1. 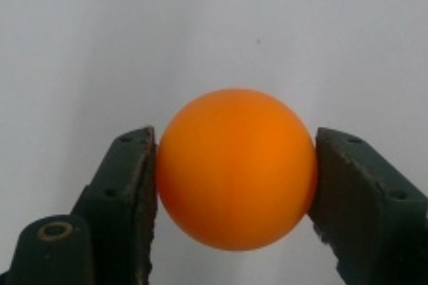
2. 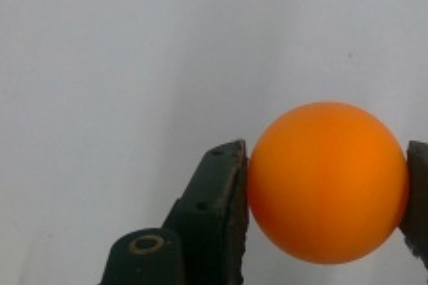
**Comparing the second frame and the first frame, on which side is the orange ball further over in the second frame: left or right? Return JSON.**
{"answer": "right"}

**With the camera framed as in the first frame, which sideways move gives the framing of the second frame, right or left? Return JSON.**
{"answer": "left"}

